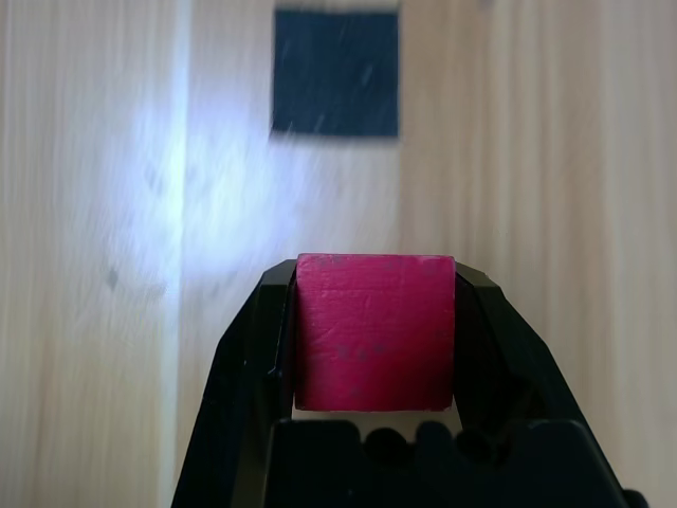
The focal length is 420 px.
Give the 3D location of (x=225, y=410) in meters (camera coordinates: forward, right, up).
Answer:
(0.074, -0.019, -0.028)

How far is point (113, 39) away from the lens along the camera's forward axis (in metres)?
0.17

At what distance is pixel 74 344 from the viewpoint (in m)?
0.16

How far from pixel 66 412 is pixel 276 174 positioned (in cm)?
11.9

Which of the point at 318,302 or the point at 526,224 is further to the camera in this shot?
the point at 526,224

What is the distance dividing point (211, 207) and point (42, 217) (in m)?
0.06

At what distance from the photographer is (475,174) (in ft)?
0.54

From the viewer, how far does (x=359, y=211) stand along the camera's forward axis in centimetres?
16.4

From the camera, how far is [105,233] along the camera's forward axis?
16.0 centimetres

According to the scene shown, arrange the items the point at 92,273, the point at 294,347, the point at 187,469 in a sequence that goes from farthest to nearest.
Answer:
the point at 92,273, the point at 294,347, the point at 187,469

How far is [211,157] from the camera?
164 millimetres

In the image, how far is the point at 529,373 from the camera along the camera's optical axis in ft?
0.27

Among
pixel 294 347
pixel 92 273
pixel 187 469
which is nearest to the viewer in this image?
pixel 187 469

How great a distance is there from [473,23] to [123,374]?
0.20m

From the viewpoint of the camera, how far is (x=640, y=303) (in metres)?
0.16

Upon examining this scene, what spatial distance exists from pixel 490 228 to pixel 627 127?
0.07 meters

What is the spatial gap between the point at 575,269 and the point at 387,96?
0.10 metres

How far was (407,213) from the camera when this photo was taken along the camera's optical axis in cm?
16.3

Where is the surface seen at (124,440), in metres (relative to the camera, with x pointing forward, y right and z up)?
(0.153, -0.077, -0.069)

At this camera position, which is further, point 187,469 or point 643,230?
point 643,230

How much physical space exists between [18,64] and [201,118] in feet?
0.25

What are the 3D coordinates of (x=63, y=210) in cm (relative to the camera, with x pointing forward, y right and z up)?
(16.0, -10.4, 1.7)

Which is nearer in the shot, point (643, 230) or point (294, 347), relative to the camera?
point (294, 347)
